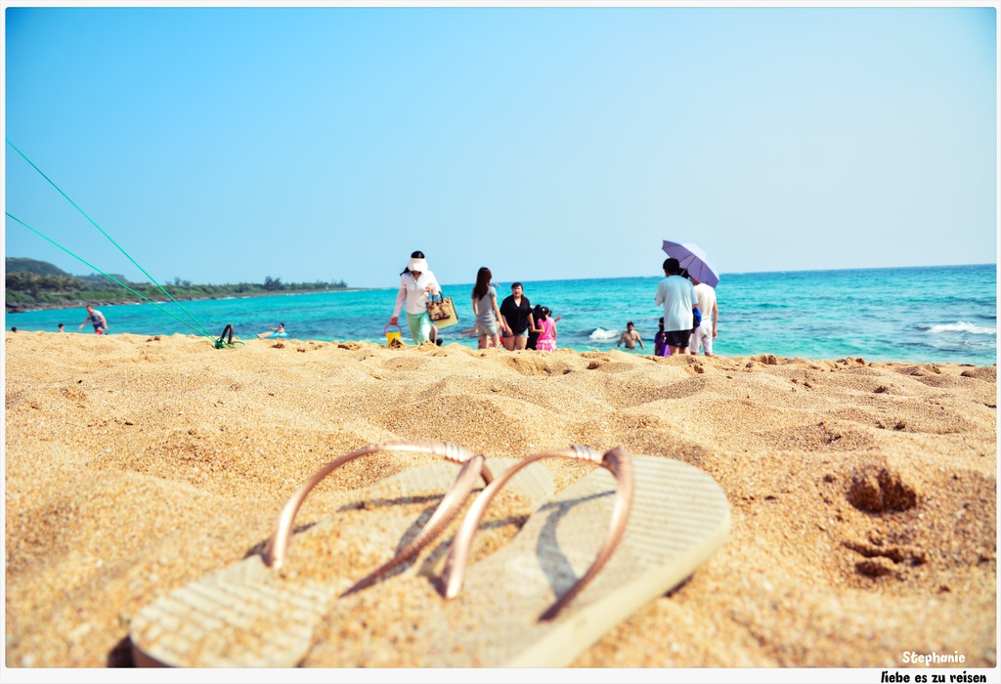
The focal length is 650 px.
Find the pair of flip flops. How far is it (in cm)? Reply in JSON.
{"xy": [466, 598], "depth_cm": 26.0}
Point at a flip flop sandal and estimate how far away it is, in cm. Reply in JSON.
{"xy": [300, 592], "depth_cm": 26.5}
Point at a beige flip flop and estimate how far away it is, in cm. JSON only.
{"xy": [542, 573], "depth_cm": 26.8}
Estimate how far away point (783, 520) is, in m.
0.34
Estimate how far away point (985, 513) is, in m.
0.32
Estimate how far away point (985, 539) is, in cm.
30.6
